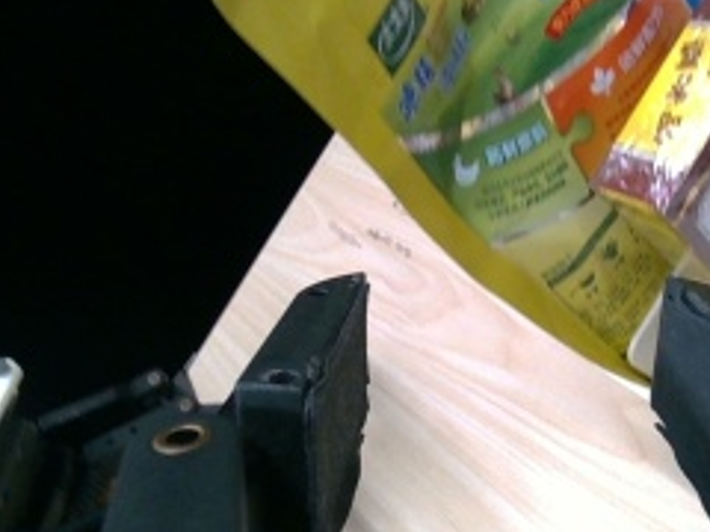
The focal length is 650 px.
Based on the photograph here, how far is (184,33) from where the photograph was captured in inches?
35.86

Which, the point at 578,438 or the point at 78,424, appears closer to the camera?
the point at 578,438

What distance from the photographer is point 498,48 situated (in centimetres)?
14.9

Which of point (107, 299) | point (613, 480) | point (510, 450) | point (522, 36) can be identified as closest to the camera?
point (522, 36)

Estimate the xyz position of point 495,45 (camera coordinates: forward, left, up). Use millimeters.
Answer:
(149, -33, 52)

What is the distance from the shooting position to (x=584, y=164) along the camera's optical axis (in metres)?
0.165

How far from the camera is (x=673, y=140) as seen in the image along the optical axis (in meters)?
0.140

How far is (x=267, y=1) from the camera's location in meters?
0.109

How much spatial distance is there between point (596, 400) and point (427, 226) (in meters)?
0.158

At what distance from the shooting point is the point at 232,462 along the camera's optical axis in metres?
0.065

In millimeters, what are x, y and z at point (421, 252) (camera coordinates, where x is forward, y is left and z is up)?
(383, -41, 8)

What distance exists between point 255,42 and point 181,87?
2.868 feet

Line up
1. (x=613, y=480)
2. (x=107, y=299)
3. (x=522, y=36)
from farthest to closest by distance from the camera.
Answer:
1. (x=107, y=299)
2. (x=613, y=480)
3. (x=522, y=36)

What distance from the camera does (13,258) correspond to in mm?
915

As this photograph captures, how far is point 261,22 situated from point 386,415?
0.885 feet

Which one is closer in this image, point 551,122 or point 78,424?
point 551,122

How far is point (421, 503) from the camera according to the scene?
30.7cm

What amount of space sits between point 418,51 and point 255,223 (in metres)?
0.925

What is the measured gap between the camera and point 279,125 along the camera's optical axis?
3.288 feet

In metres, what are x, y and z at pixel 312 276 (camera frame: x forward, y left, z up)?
(0.457, 0.028, -0.007)

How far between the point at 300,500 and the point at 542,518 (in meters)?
0.217

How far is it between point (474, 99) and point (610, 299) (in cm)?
7.6
